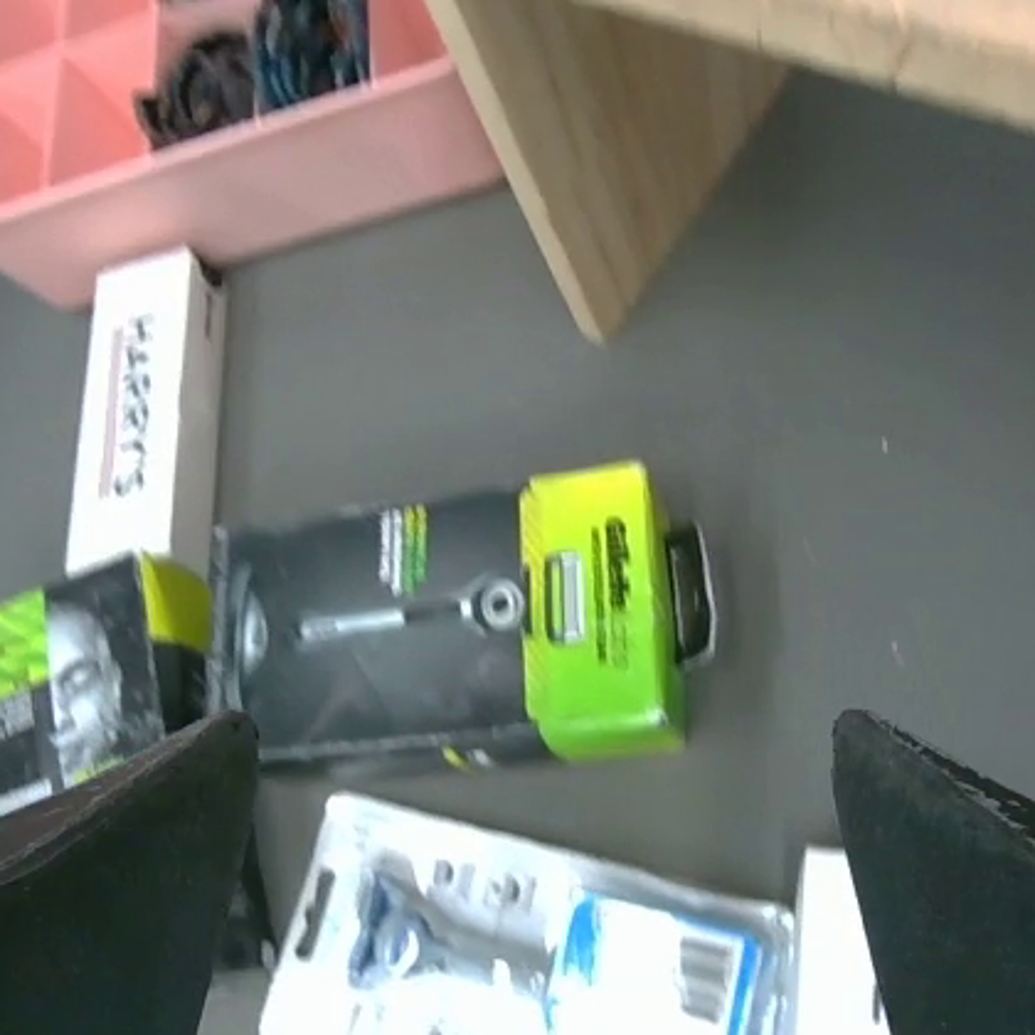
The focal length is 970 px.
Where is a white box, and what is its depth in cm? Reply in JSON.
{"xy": [158, 321], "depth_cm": 47.5}
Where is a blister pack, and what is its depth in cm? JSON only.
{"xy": [580, 1009], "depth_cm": 33.8}
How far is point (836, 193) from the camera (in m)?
0.431
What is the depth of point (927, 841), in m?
0.112
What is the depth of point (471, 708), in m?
0.349
